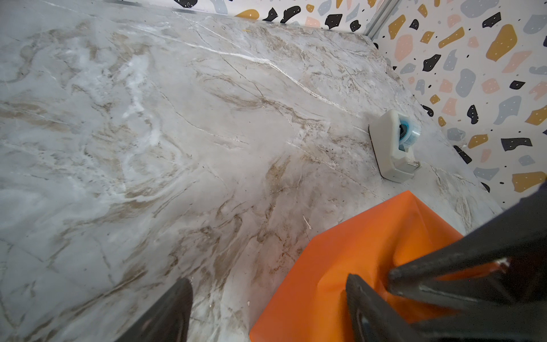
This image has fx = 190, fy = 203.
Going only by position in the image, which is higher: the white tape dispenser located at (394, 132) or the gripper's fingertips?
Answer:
the white tape dispenser located at (394, 132)
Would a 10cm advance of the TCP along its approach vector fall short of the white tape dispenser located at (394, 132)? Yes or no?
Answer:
yes
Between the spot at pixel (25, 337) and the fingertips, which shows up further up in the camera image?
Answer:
the fingertips
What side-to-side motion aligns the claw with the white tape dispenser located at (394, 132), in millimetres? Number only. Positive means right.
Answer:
213
